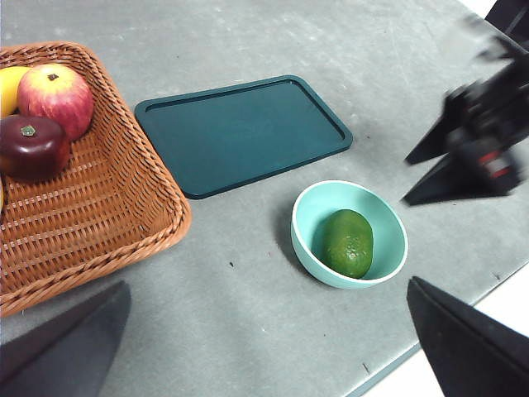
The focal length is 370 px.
Determine if the end effector, advanced 6 inches along its pointing direction, would still be short of the red-orange fruit at (54,98). (Y/N) Y
Am I, at my fingertips, closer than 7.3 inches to the dark teal tray at (240,133)? (Y/N) N
Check the wrist cam and decide if the hand goes up or down to aim at the red-orange fruit at (54,98). up
How far to go forward till I'm level with the wicker basket at (100,215)? 9.1 inches
What distance is the dark maroon fruit at (32,145) from the camera at? 13.0 inches
Could you work out how far sideways the hand must move to line up with the red-orange fruit at (54,98)? left by 8.2 inches
Which way is the wicker basket at (100,215), left or right of the gripper jaws? left
